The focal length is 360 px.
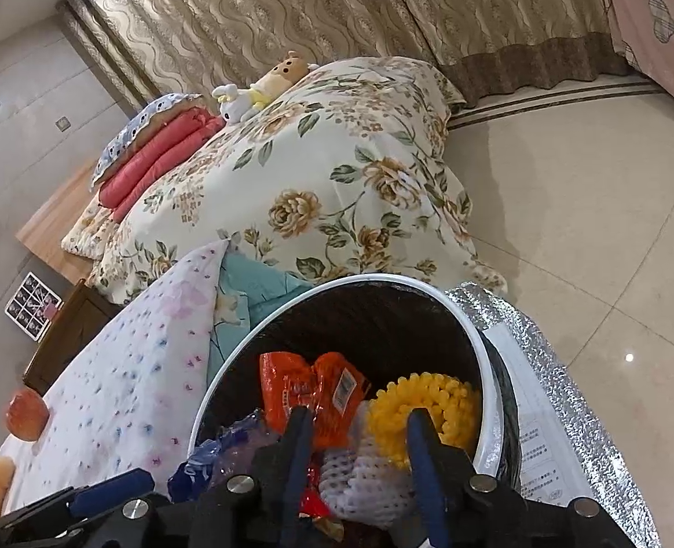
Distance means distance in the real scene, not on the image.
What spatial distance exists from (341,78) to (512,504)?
3.537 feet

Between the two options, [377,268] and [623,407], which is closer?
[623,407]

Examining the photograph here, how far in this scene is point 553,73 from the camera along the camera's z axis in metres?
1.34

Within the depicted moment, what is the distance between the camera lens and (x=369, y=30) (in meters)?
1.46

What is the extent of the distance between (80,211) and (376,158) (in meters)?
1.71

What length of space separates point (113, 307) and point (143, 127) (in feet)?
2.66

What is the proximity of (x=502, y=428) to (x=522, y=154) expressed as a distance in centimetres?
121.1

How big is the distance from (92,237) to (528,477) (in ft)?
6.17

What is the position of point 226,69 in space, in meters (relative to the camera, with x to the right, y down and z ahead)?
(-0.640, -1.202, 1.750)

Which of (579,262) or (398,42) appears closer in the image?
(579,262)

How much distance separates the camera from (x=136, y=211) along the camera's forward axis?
1.19m

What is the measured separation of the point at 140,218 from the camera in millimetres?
1146

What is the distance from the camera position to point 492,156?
1.15m

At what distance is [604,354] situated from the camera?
50.1cm

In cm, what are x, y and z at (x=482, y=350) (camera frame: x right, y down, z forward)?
(6.6, 3.4, 15.1)

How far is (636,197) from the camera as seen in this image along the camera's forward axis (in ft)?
2.31

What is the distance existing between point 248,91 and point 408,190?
33.15 inches

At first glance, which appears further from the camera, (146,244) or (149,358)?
(146,244)

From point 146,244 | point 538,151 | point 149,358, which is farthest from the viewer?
point 146,244

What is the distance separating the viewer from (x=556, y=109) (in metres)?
1.20

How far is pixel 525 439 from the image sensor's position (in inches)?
12.39

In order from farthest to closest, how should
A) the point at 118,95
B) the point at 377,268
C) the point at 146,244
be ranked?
the point at 118,95 → the point at 146,244 → the point at 377,268

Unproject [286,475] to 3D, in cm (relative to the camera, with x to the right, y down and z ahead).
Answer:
(-1.4, 5.4, 8.5)
